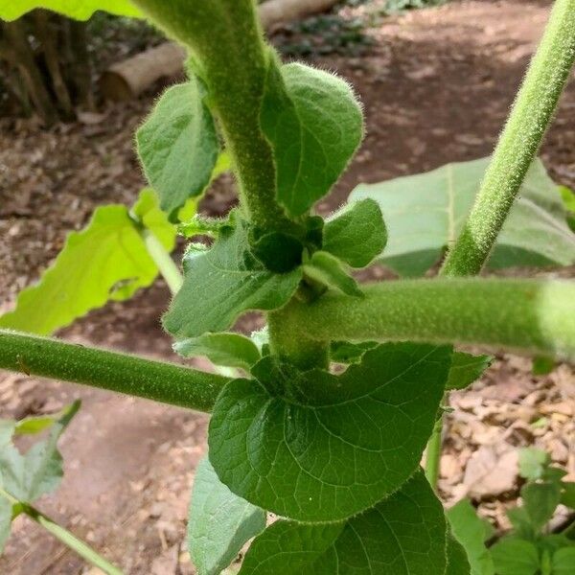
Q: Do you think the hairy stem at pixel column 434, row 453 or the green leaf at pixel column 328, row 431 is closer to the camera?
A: The green leaf is closer to the camera.
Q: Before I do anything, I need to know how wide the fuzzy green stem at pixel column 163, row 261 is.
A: That'd be about 8 mm.
